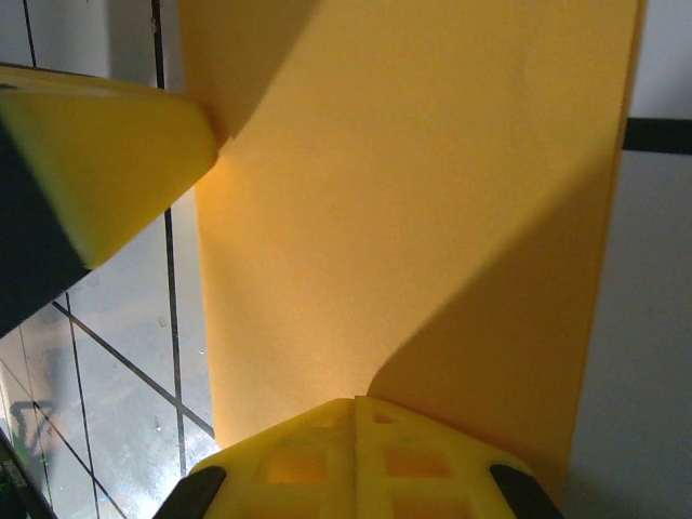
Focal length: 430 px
the point at column 26, row 298 distance from viewpoint (inches): 3.3
the point at column 285, row 27 distance from lens (inches): 3.4
distance camera to the point at column 66, row 394 (inches): 9.5
sensor-to-point at column 71, row 491 distance (inches): 11.0
